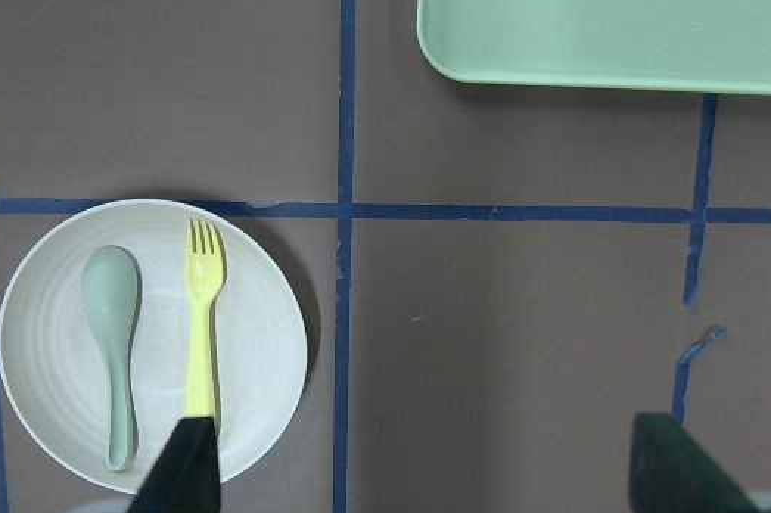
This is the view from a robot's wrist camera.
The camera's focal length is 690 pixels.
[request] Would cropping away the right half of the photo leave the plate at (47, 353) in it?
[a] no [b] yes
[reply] b
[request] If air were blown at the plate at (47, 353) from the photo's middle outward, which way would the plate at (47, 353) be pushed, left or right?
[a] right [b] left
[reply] b
